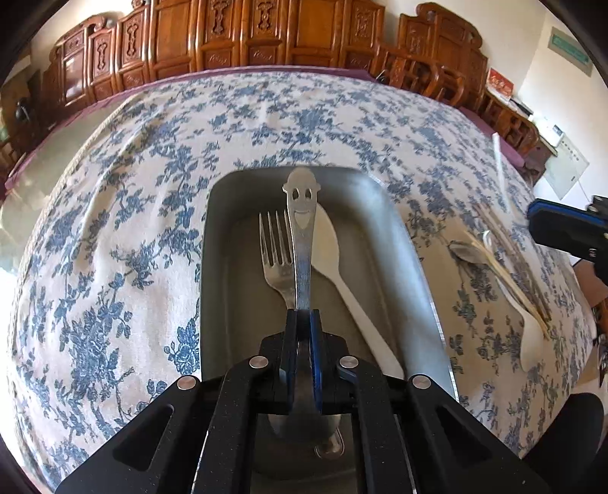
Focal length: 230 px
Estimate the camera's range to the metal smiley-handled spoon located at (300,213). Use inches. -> About 4.7 inches.
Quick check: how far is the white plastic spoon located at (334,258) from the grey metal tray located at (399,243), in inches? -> About 1.9 inches.
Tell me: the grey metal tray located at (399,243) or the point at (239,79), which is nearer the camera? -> The grey metal tray located at (399,243).
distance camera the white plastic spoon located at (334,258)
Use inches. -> About 6.7 inches.
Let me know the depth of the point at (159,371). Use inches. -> About 4.9 inches.
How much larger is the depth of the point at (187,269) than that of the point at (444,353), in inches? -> About 2.6 inches.
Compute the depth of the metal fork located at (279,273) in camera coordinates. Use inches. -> About 6.6 inches.
